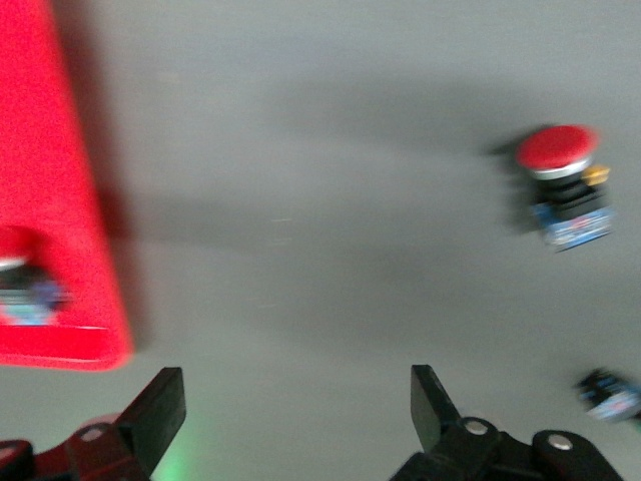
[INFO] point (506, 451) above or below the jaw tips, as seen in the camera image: below
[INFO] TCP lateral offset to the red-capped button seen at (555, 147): right by 152mm
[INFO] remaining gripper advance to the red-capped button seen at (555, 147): 82mm
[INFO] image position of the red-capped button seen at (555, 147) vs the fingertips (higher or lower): higher
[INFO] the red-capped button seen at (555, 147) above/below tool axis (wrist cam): up by 115mm
